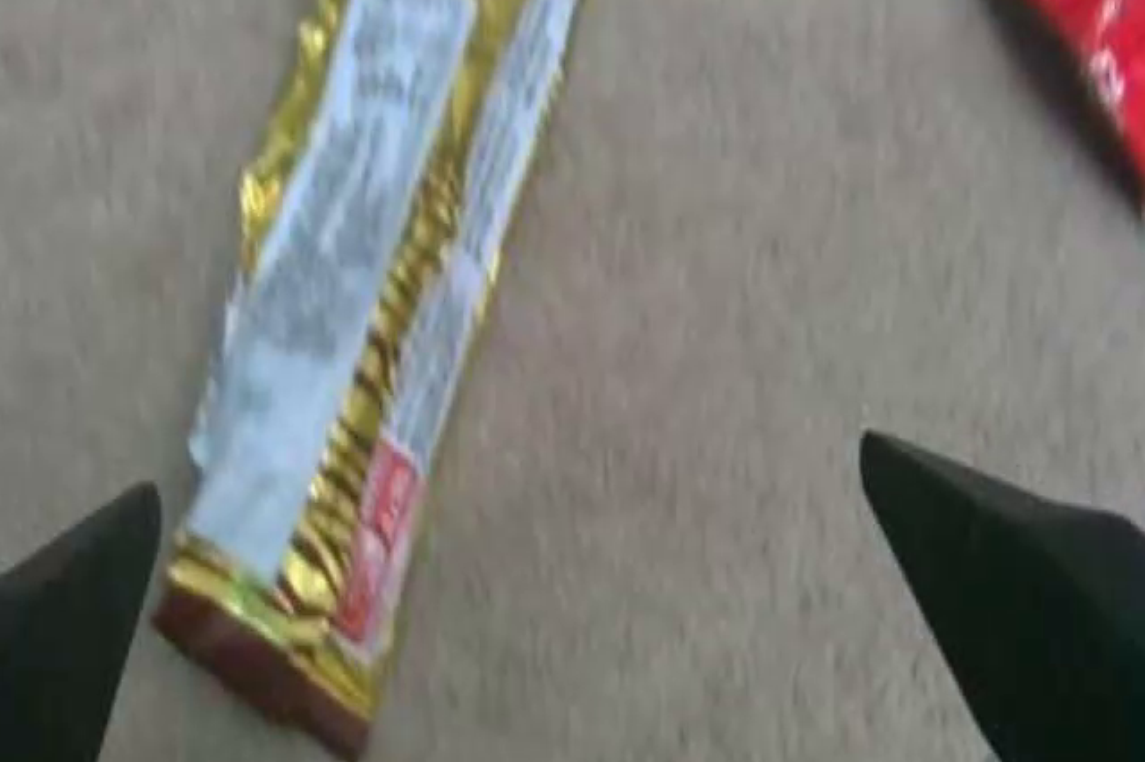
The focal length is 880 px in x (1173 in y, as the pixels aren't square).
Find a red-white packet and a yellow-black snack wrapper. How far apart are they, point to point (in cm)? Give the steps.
Red-white packet: at (1124, 22), depth ≈ 30.3 cm
Yellow-black snack wrapper: at (389, 287), depth ≈ 20.6 cm
Difference in the image plane ≈ 26.1 cm
Depth difference = 30.3 − 20.6 = 9.7 cm
Straight-line distance = √(difference in the image plane² + depth difference²) = √(26.1² + 9.7²) = 27.8 cm
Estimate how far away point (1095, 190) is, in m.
0.310
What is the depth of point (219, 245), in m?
0.218
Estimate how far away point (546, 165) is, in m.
0.252
